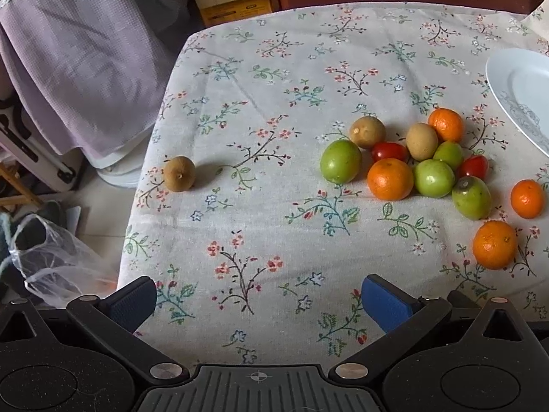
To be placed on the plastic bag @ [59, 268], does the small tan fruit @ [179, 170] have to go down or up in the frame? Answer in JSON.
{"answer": "down"}

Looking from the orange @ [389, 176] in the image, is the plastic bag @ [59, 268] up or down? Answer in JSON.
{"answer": "down"}

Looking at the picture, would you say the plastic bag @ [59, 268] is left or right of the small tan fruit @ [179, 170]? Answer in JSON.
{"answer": "left"}

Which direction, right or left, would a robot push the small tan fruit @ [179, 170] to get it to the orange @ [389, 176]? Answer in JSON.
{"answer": "right"}

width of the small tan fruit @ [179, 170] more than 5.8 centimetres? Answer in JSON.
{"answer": false}

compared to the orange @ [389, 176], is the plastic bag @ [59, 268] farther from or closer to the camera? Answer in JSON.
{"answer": "farther"}

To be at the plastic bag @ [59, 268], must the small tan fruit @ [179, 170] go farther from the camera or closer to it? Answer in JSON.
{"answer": "farther"}

